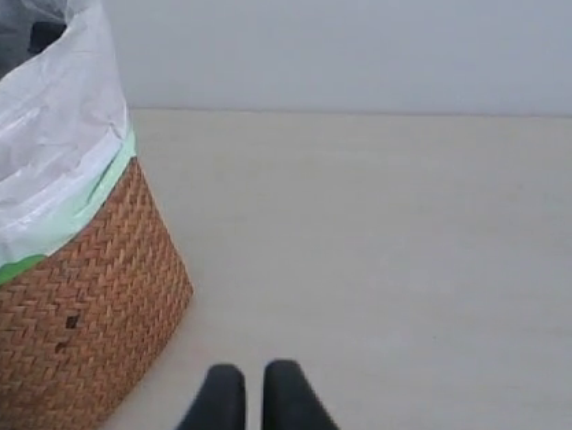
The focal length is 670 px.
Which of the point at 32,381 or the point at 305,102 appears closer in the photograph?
the point at 32,381

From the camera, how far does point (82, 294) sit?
39.0cm

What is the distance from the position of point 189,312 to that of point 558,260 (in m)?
0.276

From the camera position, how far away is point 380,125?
66.9 cm

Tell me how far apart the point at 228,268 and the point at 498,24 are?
29.9 centimetres

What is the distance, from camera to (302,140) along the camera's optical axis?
0.675m

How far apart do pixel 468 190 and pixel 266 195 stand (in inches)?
6.92

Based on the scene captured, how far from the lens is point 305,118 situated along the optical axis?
0.704 m

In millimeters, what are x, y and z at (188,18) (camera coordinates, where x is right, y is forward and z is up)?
(-94, 654, 189)

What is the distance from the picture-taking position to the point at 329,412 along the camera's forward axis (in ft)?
1.438

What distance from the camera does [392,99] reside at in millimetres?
654

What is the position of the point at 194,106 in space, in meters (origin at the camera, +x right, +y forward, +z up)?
(-0.100, 0.737, 0.118)

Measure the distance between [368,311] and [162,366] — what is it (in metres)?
0.156

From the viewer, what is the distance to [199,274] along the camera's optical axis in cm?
55.8

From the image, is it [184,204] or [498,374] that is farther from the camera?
[184,204]

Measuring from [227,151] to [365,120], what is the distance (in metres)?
0.142

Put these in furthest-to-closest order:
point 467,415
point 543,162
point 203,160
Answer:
point 203,160 > point 543,162 > point 467,415

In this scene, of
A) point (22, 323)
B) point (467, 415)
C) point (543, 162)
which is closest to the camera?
point (22, 323)

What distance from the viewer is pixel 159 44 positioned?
0.689 meters

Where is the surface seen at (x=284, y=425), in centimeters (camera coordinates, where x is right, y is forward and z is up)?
(0.0, 9.3, -2.9)

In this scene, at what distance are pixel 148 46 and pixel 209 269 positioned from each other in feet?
0.880

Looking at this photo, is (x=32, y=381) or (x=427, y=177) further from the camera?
(x=427, y=177)

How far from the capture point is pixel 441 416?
1.382 feet
